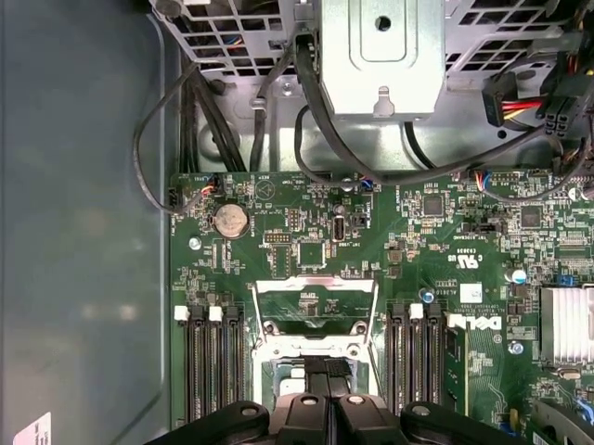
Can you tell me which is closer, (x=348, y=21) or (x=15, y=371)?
(x=15, y=371)

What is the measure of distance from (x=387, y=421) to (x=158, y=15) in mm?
188

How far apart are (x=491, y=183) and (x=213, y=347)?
19.7 cm

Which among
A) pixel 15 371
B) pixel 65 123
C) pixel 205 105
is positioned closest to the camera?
pixel 15 371

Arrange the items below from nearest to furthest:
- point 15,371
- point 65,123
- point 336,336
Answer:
point 15,371, point 65,123, point 336,336

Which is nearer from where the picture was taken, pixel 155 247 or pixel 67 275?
pixel 67 275

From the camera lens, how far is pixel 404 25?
0.468 ft

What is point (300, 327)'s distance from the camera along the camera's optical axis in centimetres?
22.5

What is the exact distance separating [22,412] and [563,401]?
0.888 feet

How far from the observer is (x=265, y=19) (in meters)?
0.171

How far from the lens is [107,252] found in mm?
166

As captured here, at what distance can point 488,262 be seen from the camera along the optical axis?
0.220 meters

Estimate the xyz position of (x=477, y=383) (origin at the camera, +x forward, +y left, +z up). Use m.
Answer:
(0.220, -0.109, -0.094)

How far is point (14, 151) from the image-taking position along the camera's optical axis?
112 millimetres

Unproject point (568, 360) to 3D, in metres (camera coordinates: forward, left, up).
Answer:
(0.208, -0.156, -0.076)

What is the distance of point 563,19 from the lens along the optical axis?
0.561ft

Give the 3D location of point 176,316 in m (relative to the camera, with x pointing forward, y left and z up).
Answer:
(0.211, 0.069, -0.051)

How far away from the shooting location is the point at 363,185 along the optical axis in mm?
210

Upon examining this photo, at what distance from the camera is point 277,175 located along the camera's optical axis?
0.228m

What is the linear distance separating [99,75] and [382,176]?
14.9 cm

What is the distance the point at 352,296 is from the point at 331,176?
2.90 inches

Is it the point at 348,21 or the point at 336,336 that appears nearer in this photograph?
the point at 348,21

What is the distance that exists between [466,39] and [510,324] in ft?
0.540
